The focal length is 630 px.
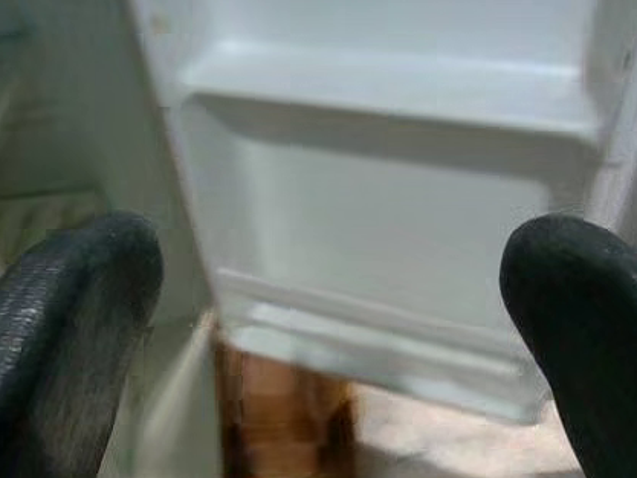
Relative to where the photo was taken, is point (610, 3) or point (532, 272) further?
point (610, 3)

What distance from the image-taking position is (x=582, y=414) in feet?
0.28

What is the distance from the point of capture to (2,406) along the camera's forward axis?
60 millimetres

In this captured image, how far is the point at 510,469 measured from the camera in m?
0.90

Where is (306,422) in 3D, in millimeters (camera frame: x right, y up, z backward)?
(-17, -246, -851)

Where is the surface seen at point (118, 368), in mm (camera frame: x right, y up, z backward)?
(-28, -18, -87)

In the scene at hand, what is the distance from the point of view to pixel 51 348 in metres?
0.07

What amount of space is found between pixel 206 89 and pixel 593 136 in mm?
303

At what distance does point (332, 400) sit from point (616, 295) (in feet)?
2.70

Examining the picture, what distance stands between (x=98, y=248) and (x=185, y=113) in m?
0.48

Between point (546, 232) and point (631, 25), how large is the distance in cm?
35.9

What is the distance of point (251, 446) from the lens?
2.780ft

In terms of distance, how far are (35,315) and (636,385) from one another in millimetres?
68

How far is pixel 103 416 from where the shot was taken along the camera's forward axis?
83 mm

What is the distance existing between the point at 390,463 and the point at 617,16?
704mm

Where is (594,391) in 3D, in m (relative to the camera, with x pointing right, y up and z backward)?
(0.035, -0.020, -0.082)

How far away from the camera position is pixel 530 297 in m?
0.10

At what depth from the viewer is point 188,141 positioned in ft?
1.81

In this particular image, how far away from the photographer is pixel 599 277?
8.0cm
